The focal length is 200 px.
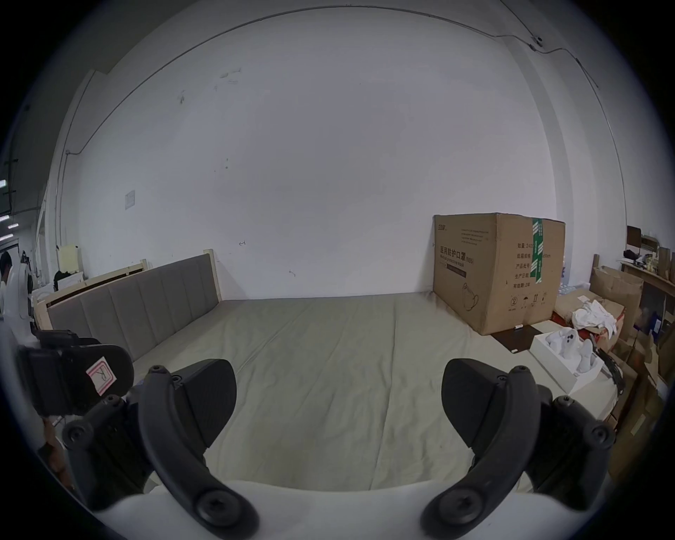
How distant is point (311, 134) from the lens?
3.480 ft

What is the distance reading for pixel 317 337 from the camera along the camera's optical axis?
798mm

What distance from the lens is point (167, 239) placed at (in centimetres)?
124.2

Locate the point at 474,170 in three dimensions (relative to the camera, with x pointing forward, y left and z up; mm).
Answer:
(1030, -927, 673)

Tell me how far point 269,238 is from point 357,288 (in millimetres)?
647

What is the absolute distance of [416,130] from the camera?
100.7 centimetres

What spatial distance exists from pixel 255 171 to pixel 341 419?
135.4cm

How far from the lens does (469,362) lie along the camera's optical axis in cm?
7.0

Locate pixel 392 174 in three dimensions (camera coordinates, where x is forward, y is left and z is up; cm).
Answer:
(109.6, -33.7, 58.3)

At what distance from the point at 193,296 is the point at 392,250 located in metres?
1.26

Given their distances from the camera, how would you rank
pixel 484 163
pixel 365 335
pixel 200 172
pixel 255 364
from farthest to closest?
pixel 200 172
pixel 484 163
pixel 365 335
pixel 255 364

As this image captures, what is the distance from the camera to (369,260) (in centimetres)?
122.4

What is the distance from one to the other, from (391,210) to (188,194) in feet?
4.82

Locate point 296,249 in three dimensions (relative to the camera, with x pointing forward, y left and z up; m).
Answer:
(1.230, 0.258, 0.132)

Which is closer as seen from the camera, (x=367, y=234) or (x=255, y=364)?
(x=255, y=364)

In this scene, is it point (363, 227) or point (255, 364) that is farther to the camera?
point (363, 227)

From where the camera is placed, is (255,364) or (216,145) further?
(216,145)

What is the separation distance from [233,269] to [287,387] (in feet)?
3.35

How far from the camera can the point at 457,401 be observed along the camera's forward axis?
0.07 meters

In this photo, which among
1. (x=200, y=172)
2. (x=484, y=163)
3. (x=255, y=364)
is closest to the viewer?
(x=255, y=364)

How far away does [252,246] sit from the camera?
48.74 inches

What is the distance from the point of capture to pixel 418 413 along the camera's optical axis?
384mm

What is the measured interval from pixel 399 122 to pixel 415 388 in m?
1.39
